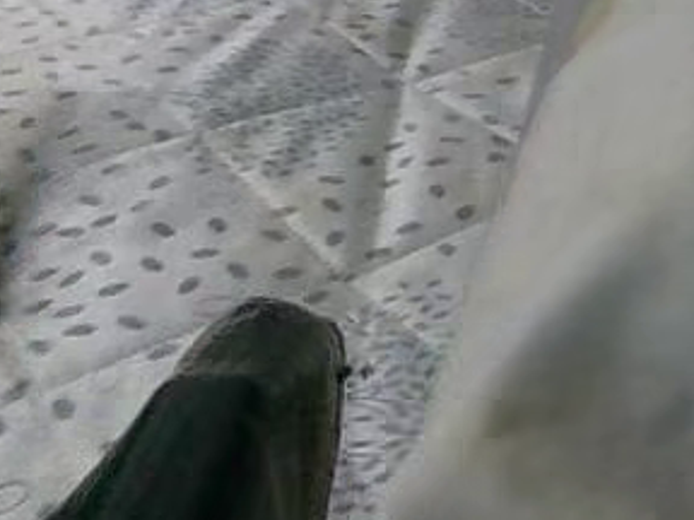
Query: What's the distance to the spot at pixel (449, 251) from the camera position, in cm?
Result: 30.5 cm.
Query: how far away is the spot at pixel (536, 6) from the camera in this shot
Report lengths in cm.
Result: 46.3 cm.
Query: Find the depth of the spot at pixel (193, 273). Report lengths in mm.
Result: 300 mm.
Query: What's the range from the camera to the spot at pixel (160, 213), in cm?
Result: 32.7 cm.
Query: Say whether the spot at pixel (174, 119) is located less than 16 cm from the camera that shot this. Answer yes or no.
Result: No.
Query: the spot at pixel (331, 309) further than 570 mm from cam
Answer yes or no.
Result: No.
